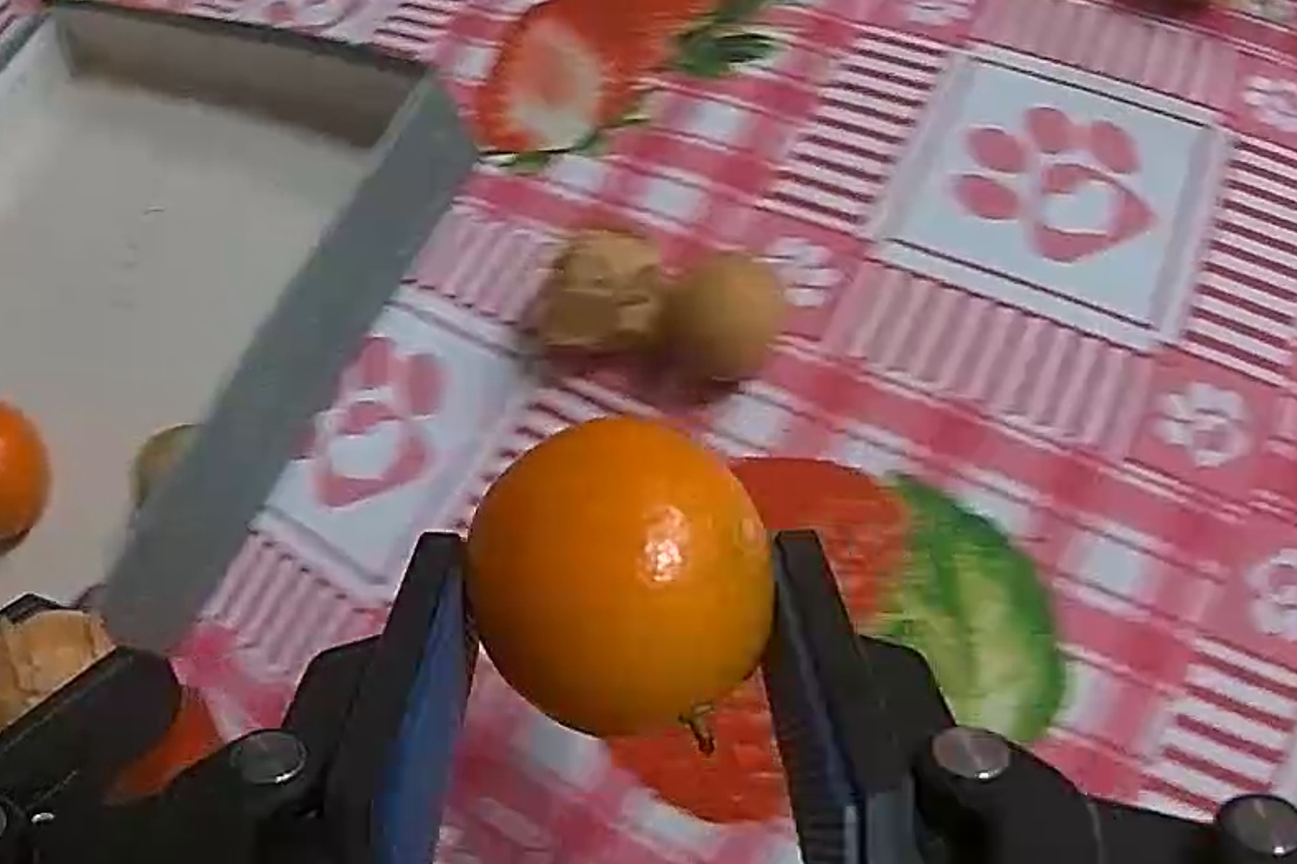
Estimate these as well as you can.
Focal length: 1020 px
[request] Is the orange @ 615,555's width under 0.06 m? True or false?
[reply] True.
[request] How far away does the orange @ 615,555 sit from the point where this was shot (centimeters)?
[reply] 9.8
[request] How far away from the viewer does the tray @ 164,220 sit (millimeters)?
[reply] 292
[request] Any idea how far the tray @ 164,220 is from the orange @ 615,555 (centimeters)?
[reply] 24.3
